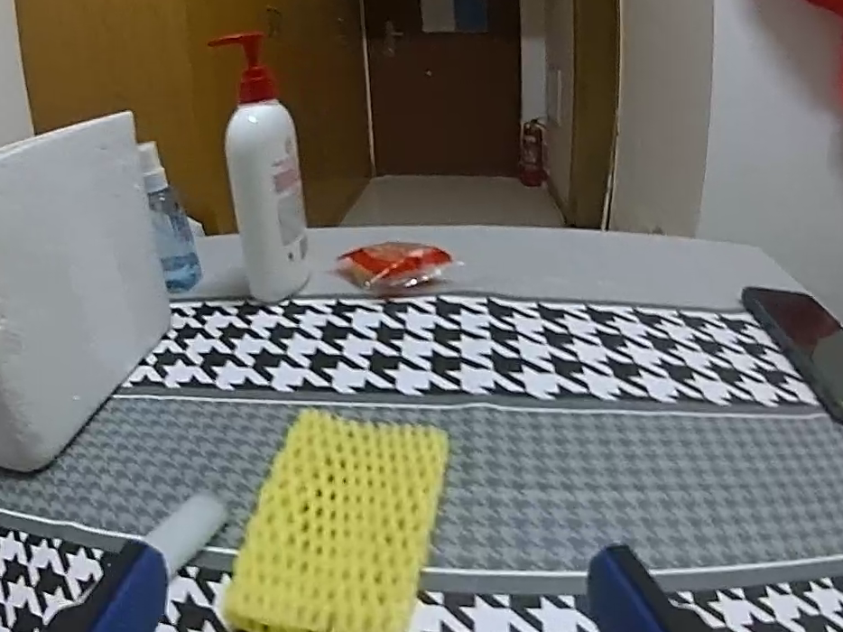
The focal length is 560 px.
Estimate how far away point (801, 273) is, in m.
1.129
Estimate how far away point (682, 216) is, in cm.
123.8
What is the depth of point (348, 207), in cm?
310.9
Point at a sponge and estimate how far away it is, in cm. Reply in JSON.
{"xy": [337, 539], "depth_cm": 20.5}
